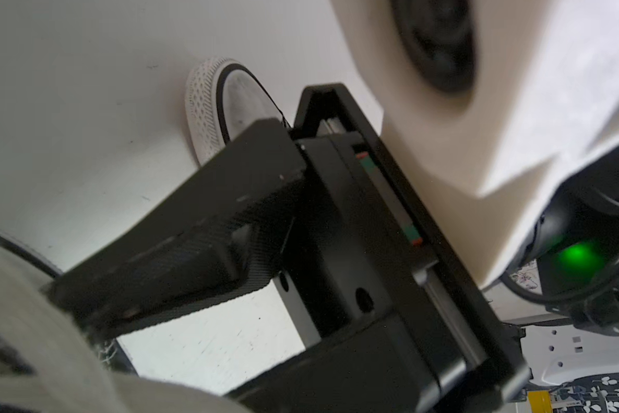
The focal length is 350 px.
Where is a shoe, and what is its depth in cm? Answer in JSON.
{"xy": [228, 100], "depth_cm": 21.7}
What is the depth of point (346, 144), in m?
0.098
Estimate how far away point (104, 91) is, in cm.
18.8
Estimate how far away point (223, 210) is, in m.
0.085
